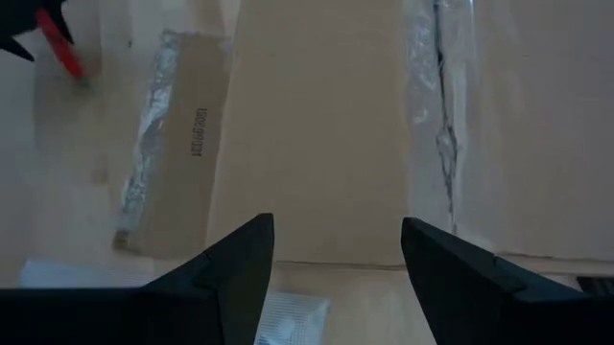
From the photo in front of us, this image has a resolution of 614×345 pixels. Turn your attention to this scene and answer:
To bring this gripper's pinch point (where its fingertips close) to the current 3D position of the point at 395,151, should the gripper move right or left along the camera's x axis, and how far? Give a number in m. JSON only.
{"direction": "right", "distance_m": 0.049}

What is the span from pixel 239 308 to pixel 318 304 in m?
0.30

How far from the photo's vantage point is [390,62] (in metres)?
0.24

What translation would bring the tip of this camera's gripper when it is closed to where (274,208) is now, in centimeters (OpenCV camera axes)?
(-3.2, 0.4, 8.9)

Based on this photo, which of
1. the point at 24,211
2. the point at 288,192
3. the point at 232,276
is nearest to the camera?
the point at 232,276

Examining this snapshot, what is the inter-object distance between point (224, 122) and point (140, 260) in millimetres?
227

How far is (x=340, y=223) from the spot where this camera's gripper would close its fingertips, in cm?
8.8

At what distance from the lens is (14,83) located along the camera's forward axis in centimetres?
40.9

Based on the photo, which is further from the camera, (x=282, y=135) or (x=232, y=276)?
(x=282, y=135)

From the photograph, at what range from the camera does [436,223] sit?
19.6 centimetres

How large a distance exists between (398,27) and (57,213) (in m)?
0.42

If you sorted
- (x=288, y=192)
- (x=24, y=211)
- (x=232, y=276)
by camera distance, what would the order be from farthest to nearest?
1. (x=24, y=211)
2. (x=288, y=192)
3. (x=232, y=276)

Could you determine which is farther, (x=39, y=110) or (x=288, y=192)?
(x=39, y=110)

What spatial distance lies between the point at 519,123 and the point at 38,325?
26.4 centimetres

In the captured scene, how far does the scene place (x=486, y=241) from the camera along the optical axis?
19.0cm

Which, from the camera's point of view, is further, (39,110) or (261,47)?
(39,110)

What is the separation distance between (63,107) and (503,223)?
1.648ft

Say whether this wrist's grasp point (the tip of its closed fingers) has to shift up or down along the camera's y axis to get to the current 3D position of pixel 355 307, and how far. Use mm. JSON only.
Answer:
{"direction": "down", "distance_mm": 131}

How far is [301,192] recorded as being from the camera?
0.20 m

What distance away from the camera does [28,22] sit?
32.5cm

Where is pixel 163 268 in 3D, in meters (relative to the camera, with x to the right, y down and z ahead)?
(-0.163, 0.107, 0.348)

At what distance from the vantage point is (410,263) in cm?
9.8

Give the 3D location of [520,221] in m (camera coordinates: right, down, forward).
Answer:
(0.133, 0.030, 0.194)

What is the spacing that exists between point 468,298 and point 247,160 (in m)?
0.16

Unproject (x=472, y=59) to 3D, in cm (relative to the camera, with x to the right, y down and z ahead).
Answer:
(12.4, -8.6, 23.3)

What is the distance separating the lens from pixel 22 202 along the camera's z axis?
1.185ft

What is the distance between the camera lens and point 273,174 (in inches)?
8.07
